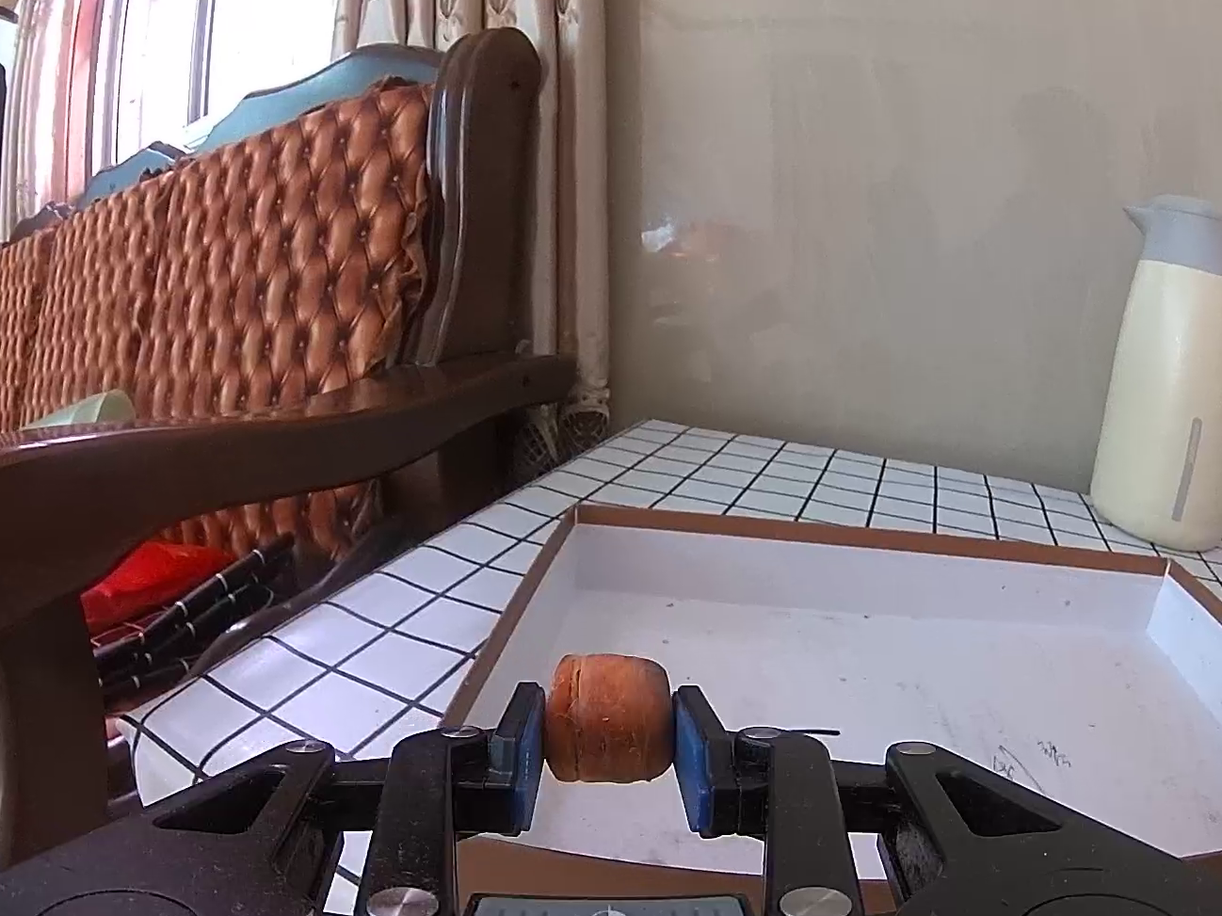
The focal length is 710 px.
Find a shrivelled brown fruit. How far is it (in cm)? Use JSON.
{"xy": [607, 730], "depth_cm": 13.6}
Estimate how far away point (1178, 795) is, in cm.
19.5
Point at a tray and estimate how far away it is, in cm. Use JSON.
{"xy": [1104, 682], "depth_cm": 26.8}
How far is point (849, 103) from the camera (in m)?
0.540
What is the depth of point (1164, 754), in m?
0.218
